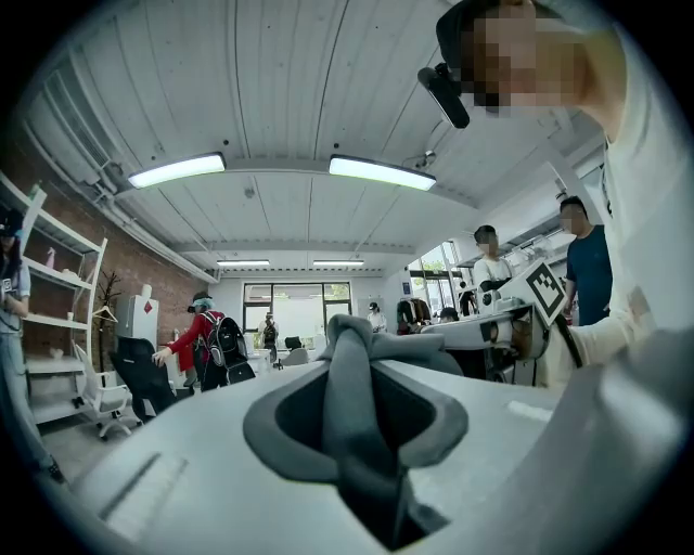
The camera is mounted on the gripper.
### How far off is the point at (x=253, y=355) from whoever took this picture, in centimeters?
It's 187.1 cm away.

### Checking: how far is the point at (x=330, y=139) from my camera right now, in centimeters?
Maybe 136.9 cm.

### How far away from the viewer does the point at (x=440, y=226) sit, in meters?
It's roughly 3.078 m from the lens.

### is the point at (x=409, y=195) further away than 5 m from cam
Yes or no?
no

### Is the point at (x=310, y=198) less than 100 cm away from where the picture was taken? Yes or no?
no

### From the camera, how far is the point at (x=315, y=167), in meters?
It's about 1.547 m away.

